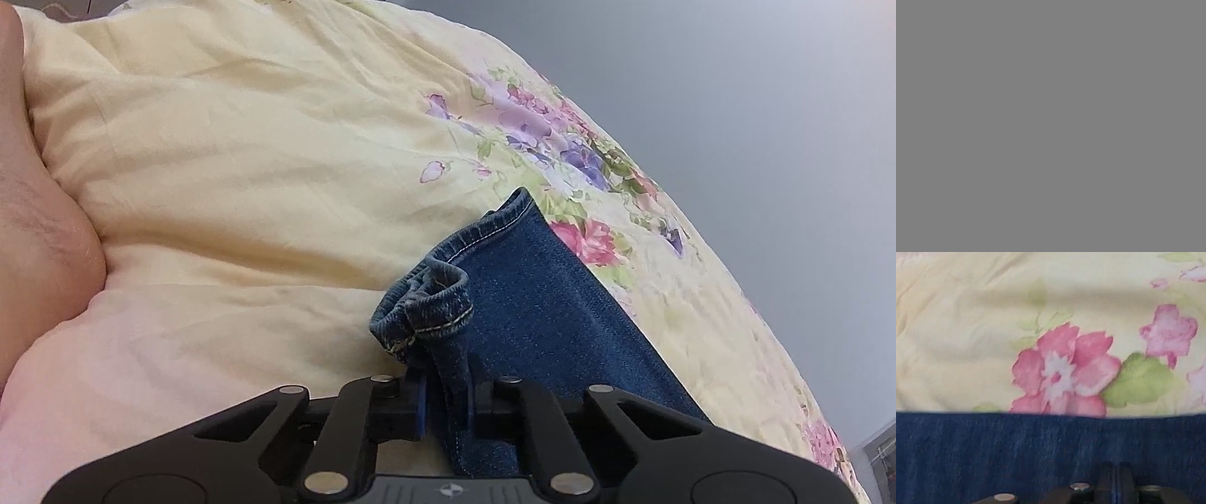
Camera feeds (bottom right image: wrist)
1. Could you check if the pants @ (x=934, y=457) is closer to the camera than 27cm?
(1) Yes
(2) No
1
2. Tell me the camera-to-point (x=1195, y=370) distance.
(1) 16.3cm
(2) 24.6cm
1
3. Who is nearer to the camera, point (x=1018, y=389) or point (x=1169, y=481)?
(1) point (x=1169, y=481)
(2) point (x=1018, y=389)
1
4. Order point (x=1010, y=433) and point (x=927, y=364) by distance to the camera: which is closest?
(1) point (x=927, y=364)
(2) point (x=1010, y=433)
2
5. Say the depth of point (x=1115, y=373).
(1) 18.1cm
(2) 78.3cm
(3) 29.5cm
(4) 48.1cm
1
